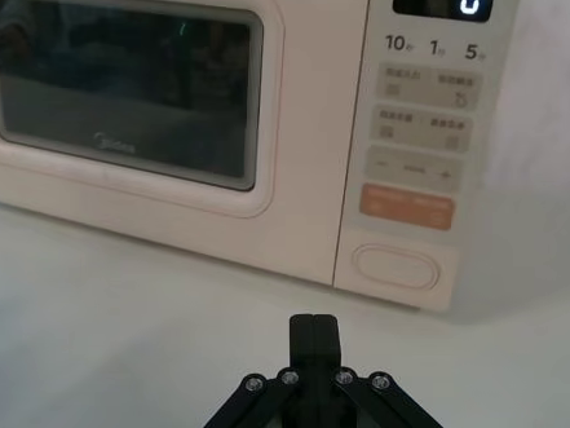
Operator: To grasp the orange key seen at (x=407, y=207), what opening width is needed?
Robot: Best guess: 0.9 inches.
Operator: Whats the length of the orange key seen at (x=407, y=207)
Robot: That's around 2.3 inches.
